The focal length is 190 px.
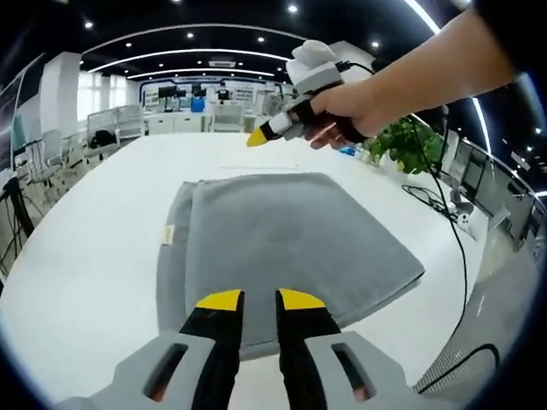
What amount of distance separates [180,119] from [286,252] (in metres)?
2.671

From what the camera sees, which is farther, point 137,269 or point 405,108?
point 137,269

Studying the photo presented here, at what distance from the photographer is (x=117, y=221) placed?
0.228 m

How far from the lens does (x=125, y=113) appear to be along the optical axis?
69.22 inches

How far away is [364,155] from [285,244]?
815 mm

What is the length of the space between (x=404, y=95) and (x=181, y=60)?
21.938 feet

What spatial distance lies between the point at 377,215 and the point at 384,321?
0.276m

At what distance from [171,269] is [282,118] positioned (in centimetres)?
24.6

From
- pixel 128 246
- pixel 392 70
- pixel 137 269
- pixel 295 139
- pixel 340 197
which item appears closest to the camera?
pixel 392 70

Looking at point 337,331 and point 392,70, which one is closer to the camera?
point 337,331

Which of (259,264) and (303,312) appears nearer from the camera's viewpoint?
(303,312)

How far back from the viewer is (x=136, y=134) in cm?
195.2

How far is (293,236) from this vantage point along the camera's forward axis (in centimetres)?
27.9

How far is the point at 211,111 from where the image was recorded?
2378mm

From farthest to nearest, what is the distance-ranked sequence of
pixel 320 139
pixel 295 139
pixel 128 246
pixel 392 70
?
pixel 295 139, pixel 320 139, pixel 128 246, pixel 392 70

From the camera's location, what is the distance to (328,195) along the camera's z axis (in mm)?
422

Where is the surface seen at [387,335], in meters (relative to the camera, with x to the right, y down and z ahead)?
(0.129, 0.145, 0.139)

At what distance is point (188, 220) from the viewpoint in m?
0.270

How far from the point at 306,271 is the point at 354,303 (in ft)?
0.245

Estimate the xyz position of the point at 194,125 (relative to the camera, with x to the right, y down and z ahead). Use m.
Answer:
(-1.113, -1.127, 2.291)

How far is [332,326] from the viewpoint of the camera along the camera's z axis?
0.068 metres

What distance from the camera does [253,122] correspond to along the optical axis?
8.520ft

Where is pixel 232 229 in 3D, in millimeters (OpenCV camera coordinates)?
(-61, 36, 271)
